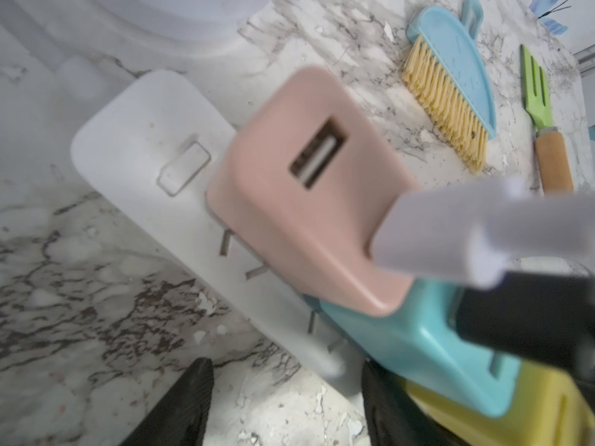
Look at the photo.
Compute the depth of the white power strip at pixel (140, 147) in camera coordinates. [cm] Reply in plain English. The camera sees the white power strip at pixel (140, 147) at a depth of 8.9 cm.
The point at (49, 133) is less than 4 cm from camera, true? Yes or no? No.
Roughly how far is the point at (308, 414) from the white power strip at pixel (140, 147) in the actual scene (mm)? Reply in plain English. Going straight from the point at (308, 414) to the white power strip at pixel (140, 147) covers 129 mm.
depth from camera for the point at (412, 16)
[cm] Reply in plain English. Seen from the camera, the point at (412, 16) lies at a depth of 19.4 cm.
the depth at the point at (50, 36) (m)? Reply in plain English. From the viewpoint of this photo, the point at (50, 36) is 0.078 m away.
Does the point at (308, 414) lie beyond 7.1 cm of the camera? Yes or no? Yes.
